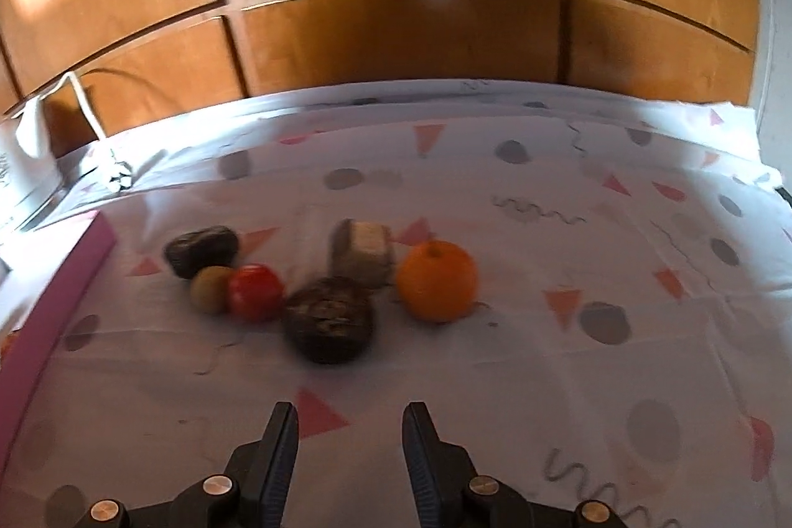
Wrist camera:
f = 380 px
Seen from the camera, of the small yellow fruit at (x=207, y=290) and the orange at (x=438, y=276) the further one is the small yellow fruit.
The red tomato at (x=256, y=293) measures 0.028 m across.
The span of the orange at (x=438, y=276) from edge to edge is 0.038 m.
The distance from the camera to the red tomato at (x=256, y=293) is 0.183 m.
